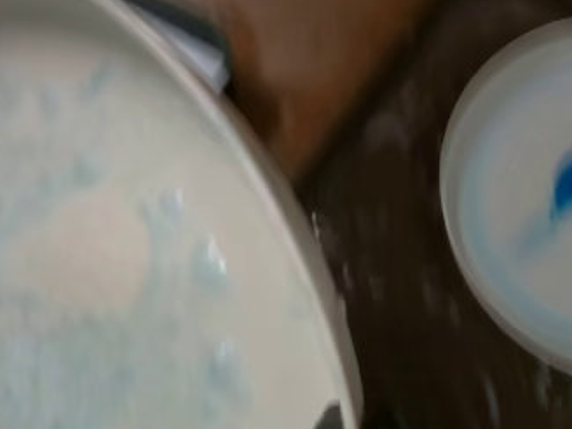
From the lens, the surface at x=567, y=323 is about 10.7 in away.
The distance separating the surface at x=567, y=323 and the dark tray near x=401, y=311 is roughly 3.3 in.
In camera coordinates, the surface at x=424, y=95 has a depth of 12.4 in.
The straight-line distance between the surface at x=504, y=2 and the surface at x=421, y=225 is 5.7 in.
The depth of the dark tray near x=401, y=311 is 11.3 in.
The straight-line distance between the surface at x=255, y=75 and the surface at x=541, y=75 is 6.4 in.
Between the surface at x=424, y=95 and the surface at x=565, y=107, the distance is 3.1 in.
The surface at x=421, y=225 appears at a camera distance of 11.7 in.
